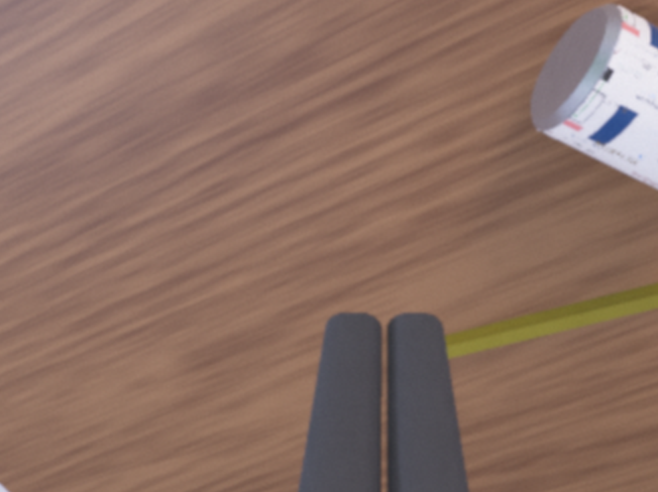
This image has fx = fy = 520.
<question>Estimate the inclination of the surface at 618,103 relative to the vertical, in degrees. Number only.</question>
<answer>83</answer>
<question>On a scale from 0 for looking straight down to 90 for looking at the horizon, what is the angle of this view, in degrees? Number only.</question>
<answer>29</answer>
